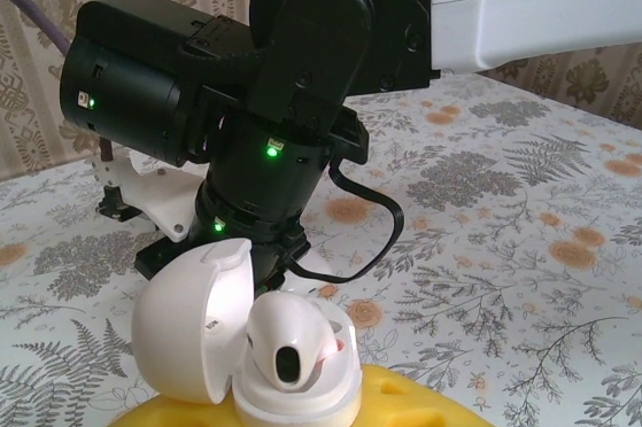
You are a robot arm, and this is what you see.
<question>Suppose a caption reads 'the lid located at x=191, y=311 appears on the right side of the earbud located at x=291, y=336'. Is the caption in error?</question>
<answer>yes</answer>
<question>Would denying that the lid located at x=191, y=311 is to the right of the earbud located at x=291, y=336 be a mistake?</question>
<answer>no</answer>
